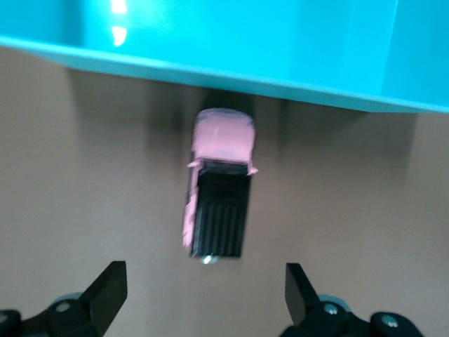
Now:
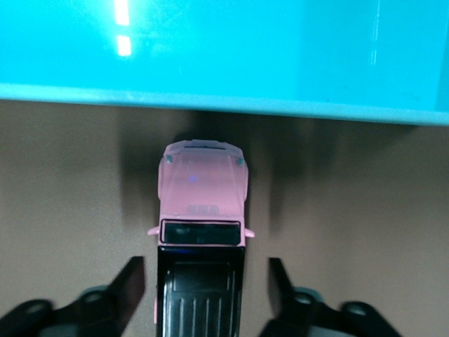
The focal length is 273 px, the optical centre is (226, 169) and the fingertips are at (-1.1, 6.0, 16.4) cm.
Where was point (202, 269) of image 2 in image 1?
[225, 186]
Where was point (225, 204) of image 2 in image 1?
[239, 151]
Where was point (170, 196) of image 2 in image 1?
[205, 142]
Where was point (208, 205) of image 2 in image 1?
[228, 150]
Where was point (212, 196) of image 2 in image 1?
[231, 145]
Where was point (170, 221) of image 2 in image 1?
[204, 159]
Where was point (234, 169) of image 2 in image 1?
[246, 129]
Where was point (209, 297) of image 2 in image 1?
[229, 203]
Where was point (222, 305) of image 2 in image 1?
[237, 209]
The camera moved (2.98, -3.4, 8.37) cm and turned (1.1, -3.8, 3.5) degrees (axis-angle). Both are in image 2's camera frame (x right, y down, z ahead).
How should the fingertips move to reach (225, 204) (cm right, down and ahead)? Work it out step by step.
Same point in image 1: (239, 151)
Lens distortion: small
With the camera's turn undone = (239, 151) rotated by (-1.1, 3.8, -3.5) degrees = (256, 155)
Shift in y = 155 - 204 = -49 px
Pixels from centre = 155 - 169 = -14 px
Depth = (focal length * move down - pixels from centre * move ahead) / shift = (273 * (-3.4) - (-14) * 8.37) / (-49) = (-928.2 - (-117.18)) / (-49) = -811.02 / (-49) = 16.6 cm
Right of the camera = (x - centre x) * depth / focal length = (225 - 226) * 16.6 / 273 = -0.1 cm
Down from the camera = (y - centre y) * depth / focal length = (204 - 169) * 16.6 / 273 = 2.1 cm
From the fingertips = (right, down, depth) - fingertips = (-0.1, 2.1, 16.6) - (-1.1, 6.0, 16.4) = (1.0, -3.9, 0.2) cm
Would closing now pinch that exact spot? no
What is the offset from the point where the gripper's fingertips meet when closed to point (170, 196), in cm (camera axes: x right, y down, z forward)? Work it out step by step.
Same point in image 1: (205, 142)
Lens distortion: small
With the camera's turn undone = (205, 142) rotated by (-1.1, 3.8, -3.5) degrees = (222, 148)
Shift in x = 222 - 170 = 52 px
Pixels from centre = 222 - 226 = -4 px
Depth = (focal length * move right - pixels from centre * move ahead) / shift = (273 * 2.98 - (-4) * 8.37) / 52 = (813.54 - (-33.48)) / 52 = 847.02 / 52 = 16.3 cm
Right of the camera = (x - centre x) * depth / focal length = (170 - 226) * 16.3 / 273 = -3.3 cm
Down from the camera = (y - centre y) * depth / focal length = (196 - 169) * 16.3 / 273 = 1.6 cm
From the fingertips = (right, down, depth) - fingertips = (-3.3, 1.6, 16.3) - (-1.1, 6.0, 16.4) = (-2.2, -4.4, -0.1) cm
Would closing now pinch that exact spot? no
